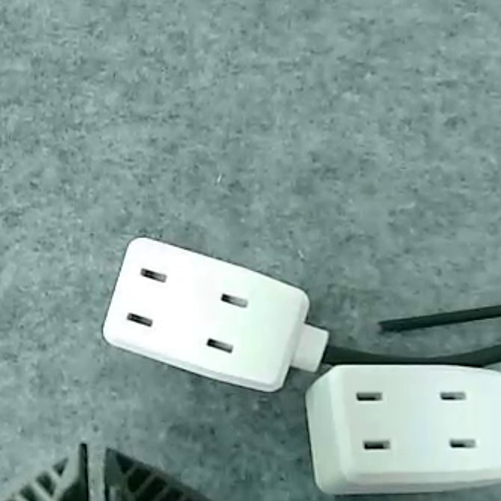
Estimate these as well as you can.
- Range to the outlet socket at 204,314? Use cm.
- It's about 17.1 cm away.
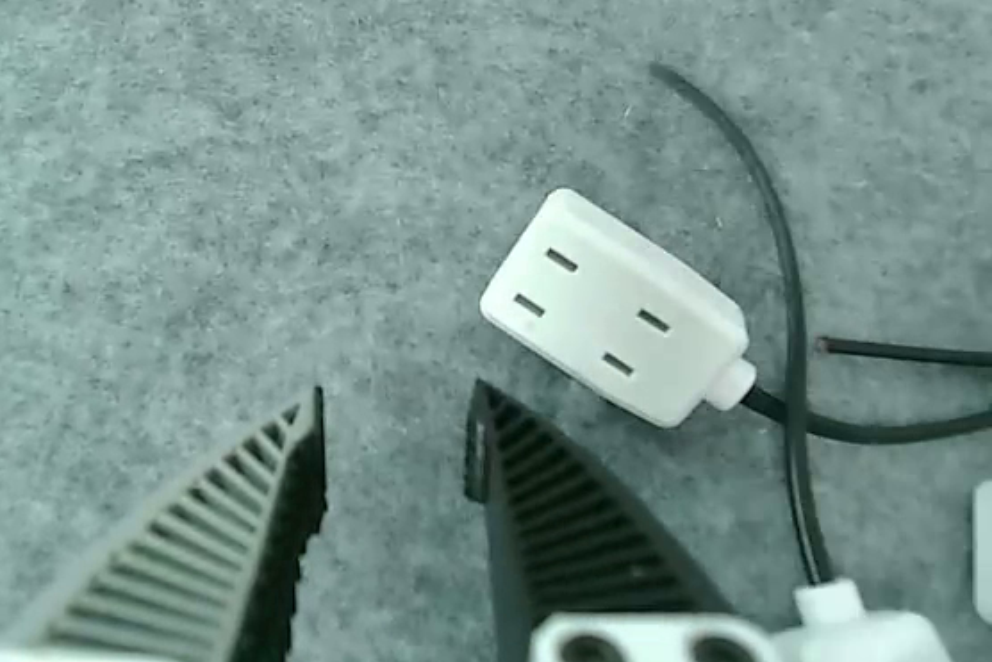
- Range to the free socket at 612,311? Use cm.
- It's about 16.5 cm away.
